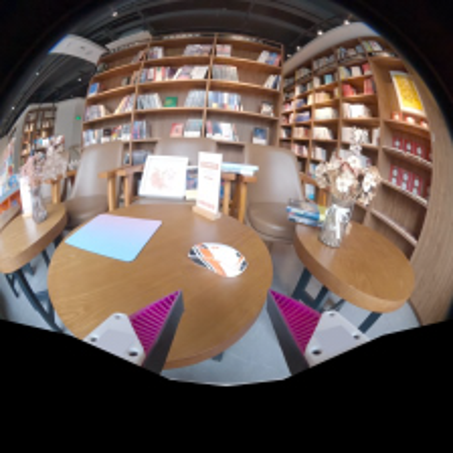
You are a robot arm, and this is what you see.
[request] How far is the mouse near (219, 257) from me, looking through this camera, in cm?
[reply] 35.5 centimeters.
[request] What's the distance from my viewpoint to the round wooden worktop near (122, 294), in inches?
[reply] 9.9 inches.
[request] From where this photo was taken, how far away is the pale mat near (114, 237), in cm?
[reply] 40.1 centimeters.
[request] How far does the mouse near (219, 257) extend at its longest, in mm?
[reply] 114 millimeters.
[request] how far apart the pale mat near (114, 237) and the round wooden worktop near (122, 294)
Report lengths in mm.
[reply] 208 millimeters.
